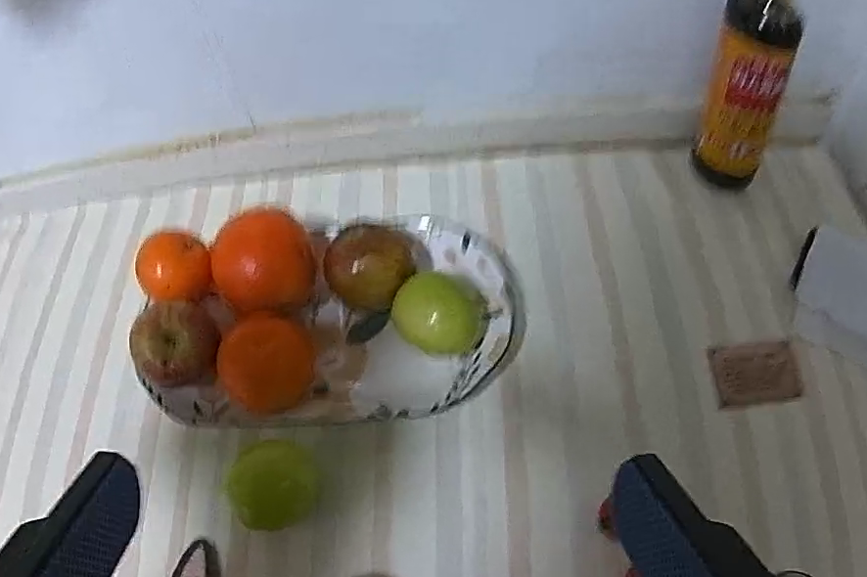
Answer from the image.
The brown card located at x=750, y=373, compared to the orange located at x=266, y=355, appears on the right side in the image.
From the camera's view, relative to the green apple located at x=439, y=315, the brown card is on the right.
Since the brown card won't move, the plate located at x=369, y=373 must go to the right in the image to meet it.
